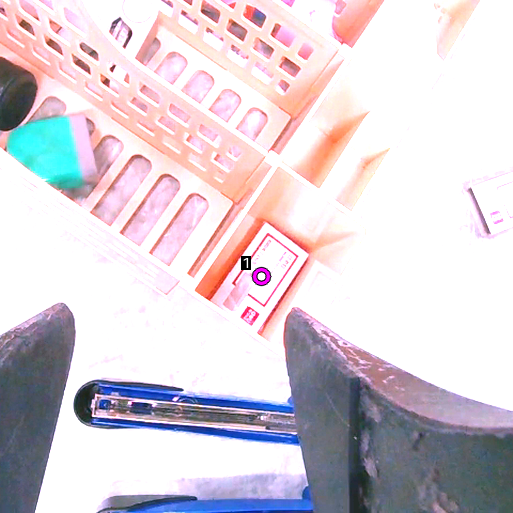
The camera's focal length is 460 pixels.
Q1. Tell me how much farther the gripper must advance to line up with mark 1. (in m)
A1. 0.104

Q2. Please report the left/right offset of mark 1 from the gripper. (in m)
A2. right 0.048

